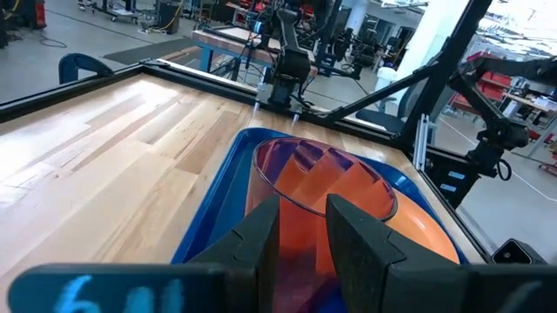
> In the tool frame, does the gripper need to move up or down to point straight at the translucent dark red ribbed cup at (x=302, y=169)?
down
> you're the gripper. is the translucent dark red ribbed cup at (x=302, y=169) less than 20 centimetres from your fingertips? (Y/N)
Y
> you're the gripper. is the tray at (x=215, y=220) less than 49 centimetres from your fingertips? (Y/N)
Y
